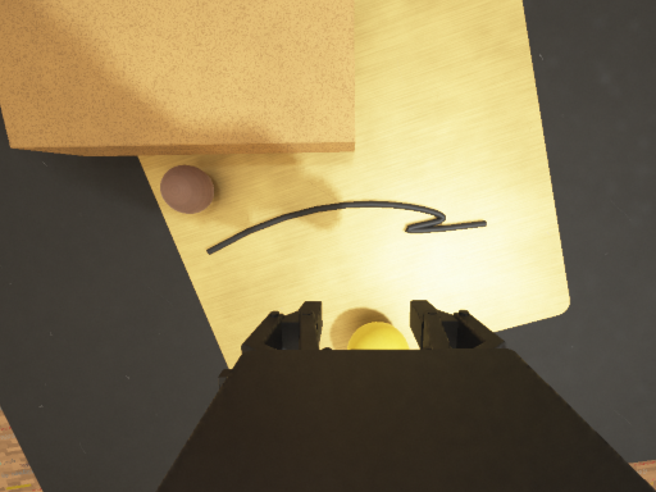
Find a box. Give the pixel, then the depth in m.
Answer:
(172, 49), 0.204 m

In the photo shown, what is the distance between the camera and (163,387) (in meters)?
0.329

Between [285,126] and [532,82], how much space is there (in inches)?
8.16

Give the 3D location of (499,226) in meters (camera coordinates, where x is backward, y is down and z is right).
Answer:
(-0.270, -0.018, 0.156)

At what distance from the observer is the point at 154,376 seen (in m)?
0.327

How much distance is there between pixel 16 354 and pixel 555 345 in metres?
0.544

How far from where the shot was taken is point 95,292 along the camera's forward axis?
314 mm

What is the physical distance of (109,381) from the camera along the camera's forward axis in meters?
0.332

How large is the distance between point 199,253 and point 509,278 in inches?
11.48

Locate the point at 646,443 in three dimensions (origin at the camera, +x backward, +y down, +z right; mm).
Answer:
(-300, 210, 339)

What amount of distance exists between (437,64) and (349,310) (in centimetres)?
22.6

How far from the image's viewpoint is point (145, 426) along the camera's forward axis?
0.340 metres

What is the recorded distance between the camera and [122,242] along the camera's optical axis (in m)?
0.301

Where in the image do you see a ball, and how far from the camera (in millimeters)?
[187, 188], 247 millimeters

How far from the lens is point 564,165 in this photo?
0.839ft

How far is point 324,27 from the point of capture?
0.635 feet
